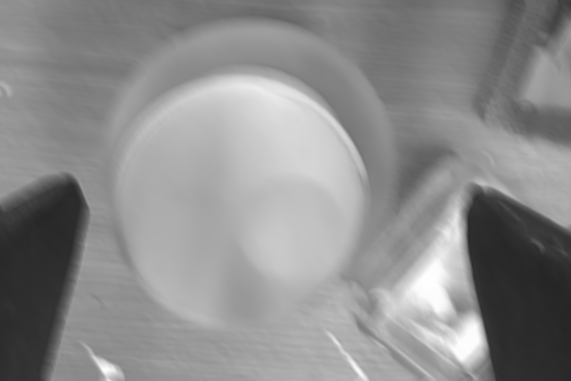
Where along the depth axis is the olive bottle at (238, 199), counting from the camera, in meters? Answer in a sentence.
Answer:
The olive bottle at (238, 199) sits about 0.121 meters away.
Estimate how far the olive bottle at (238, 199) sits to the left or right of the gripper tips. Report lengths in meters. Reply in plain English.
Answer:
Roughly 0.005 meters to the left for the olive bottle at (238, 199).
